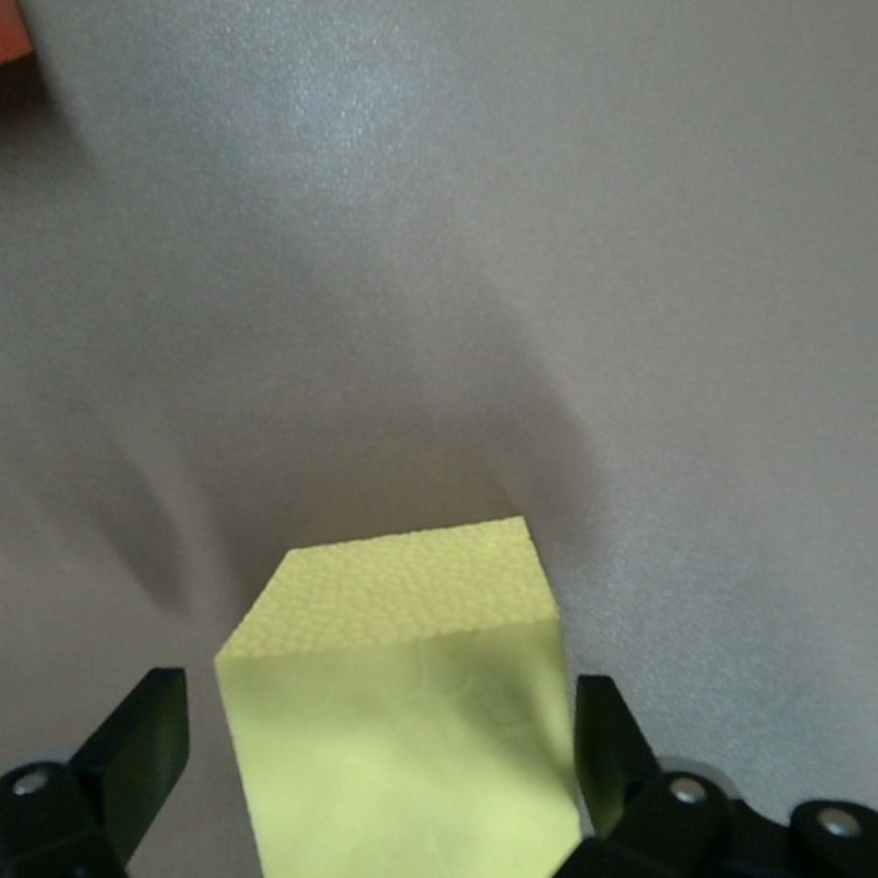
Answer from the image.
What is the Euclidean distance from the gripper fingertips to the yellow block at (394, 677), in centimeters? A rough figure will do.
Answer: About 5 centimeters from the yellow block at (394, 677).
